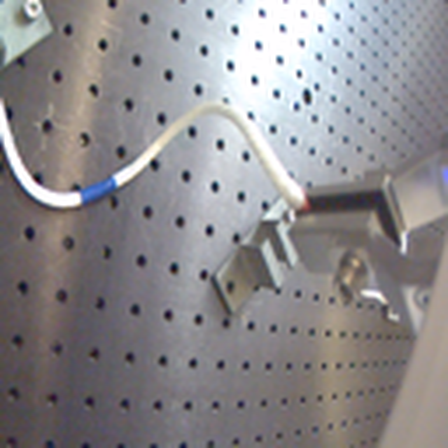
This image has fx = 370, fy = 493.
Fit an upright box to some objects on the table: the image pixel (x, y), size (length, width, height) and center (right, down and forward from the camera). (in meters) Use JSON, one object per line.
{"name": "metal bracket", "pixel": [260, 260], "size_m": [0.079, 0.044, 0.030], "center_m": [0.032, 0.019, 0.283]}

